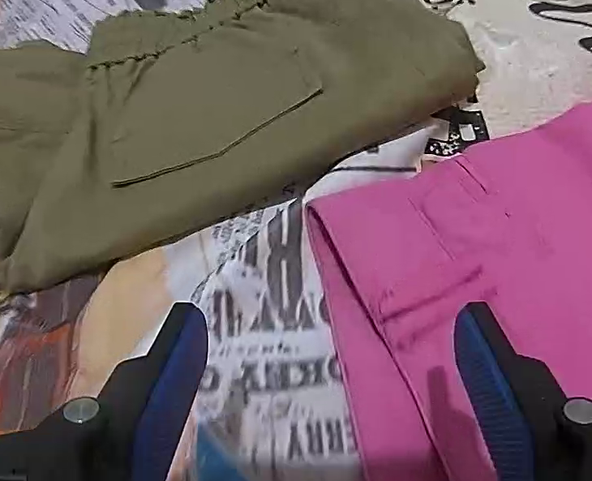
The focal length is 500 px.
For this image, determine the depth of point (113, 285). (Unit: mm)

233 millimeters

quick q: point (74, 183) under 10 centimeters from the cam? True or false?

false

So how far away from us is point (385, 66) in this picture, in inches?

9.0 inches

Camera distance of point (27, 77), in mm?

301 millimeters

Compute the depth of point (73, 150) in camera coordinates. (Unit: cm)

27.2 centimeters

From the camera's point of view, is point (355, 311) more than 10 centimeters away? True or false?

true

